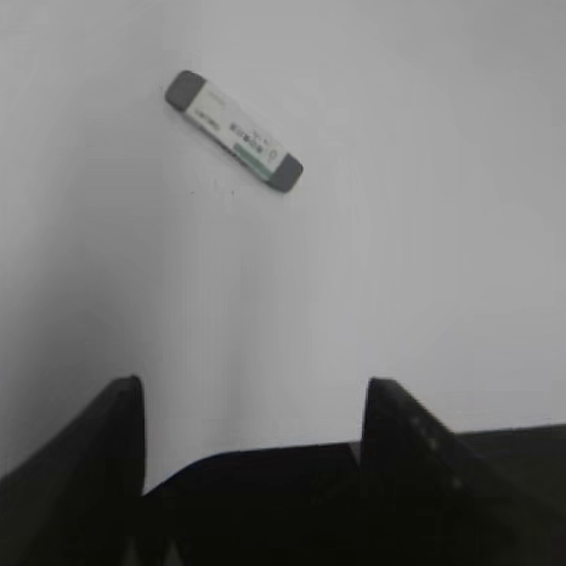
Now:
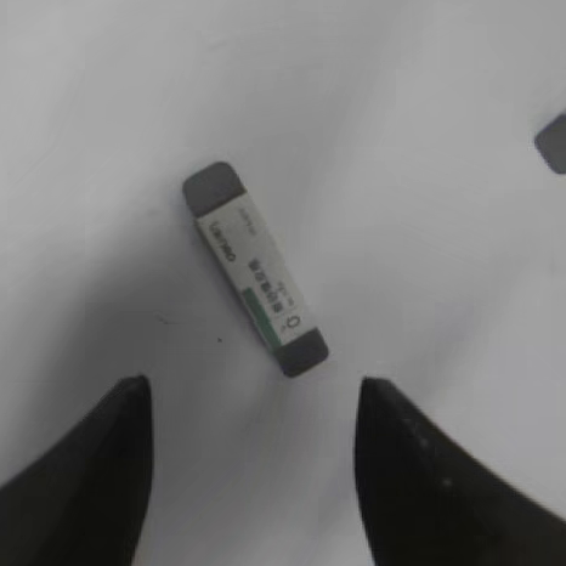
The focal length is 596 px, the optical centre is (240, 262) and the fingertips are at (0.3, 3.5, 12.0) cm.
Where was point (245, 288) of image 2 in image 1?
[234, 144]
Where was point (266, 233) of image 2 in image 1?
[232, 102]
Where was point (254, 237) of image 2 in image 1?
[225, 108]
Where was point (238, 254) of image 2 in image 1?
[220, 123]
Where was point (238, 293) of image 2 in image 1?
[230, 150]
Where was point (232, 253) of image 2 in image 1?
[216, 124]
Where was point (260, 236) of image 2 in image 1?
[229, 106]
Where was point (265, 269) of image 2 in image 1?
[241, 126]
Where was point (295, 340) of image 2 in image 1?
[279, 166]
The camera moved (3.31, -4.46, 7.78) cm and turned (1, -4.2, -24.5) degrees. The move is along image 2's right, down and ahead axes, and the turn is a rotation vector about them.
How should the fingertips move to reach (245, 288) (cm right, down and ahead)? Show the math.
Same point in image 1: (234, 144)
Lens distortion: small
Without the rotation = (234, 144) rotated by (-1, 4.2, 24.5) degrees = (324, 171)
Parallax in y = 171 − 288 = -117 px
Pixels from centre = 171 − 262 = -91 px
Depth = (focal length × move down − pixels from centre × move ahead) ÷ parallax = (596 × (-4.46) − (-91) × 7.78) ÷ (-117) = (-2658.16 − (-707.98)) ÷ (-117) = -1950.18 ÷ (-117) = 16.7 cm
Right of the camera = (x − centre x) × depth ÷ focal length = (245 − 240) × 16.7 ÷ 596 = 0.1 cm
Down from the camera = (y − centre y) × depth ÷ focal length = (288 − 262) × 16.7 ÷ 596 = 0.7 cm
From the fingertips = (right, down, depth) − fingertips = (0.1, 0.7, 16.7) − (0.3, 3.5, 12.0) = (-0.2, -2.8, 4.7) cm
Between the fingers? no
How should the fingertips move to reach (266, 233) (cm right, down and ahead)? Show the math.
Same point in image 1: (232, 102)
Lens distortion: small
Without the rotation = (232, 102) rotated by (-1, 4.2, 24.5) degrees = (339, 132)
Parallax in y = 132 − 233 = -101 px
Pixels from centre = 132 − 262 = -130 px
Depth = (focal length × move down − pixels from centre × move ahead) ÷ parallax = (596 × (-4.46) − (-130) × 7.78) ÷ (-101) = (-2658.16 − (-1011.4)) ÷ (-101) = -1646.76 ÷ (-101) = 16.3 cm
Right of the camera = (x − centre x) × depth ÷ focal length = (266 − 240) × 16.3 ÷ 596 = 0.7 cm
Down from the camera = (y − centre y) × depth ÷ focal length = (233 − 262) × 16.3 ÷ 596 = -0.8 cm
From the fingertips = (right, down, depth) − fingertips = (0.7, -0.8, 16.3) − (0.3, 3.5, 12.0) = (0.4, -4.3, 4.3) cm
Between the fingers? no
